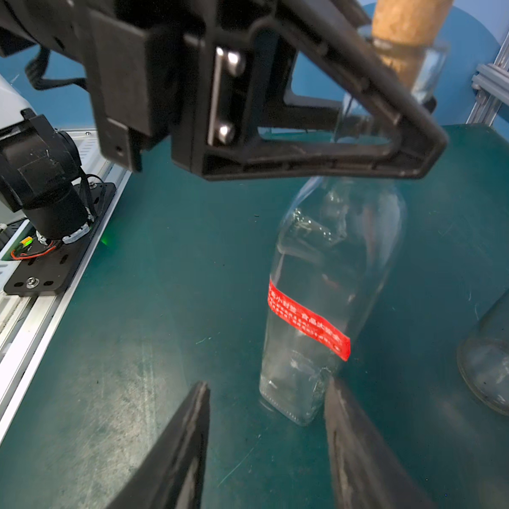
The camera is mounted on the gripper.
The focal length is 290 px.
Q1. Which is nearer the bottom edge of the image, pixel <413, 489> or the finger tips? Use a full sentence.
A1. Pixel <413, 489> is nearer the bottom of the image than the finger tips.

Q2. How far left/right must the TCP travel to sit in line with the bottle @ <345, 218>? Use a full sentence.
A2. The off-center distance of the bottle @ <345, 218> from the gripper centerline is 33mm right.

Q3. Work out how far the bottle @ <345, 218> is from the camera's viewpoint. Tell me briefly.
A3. The camera sees the bottle @ <345, 218> at a depth of 116mm.

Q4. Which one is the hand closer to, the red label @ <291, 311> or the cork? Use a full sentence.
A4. For the red label @ <291, 311> versus the cork, the item nearer the tool tip is the red label.

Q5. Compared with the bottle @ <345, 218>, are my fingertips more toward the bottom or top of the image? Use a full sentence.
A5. The fingertips are nearer the bottom of the image than the bottle @ <345, 218>.

